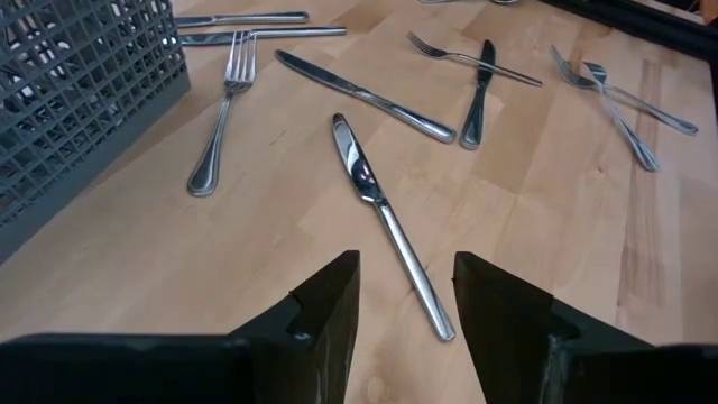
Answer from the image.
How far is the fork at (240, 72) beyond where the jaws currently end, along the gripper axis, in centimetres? 29.4cm
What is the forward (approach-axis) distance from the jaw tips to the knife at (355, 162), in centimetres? 20.8cm
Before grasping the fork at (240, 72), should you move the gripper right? no
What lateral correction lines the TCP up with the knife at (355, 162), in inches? left by 0.7in
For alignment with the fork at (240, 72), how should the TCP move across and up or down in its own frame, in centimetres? left by 13.5cm / up by 5.8cm
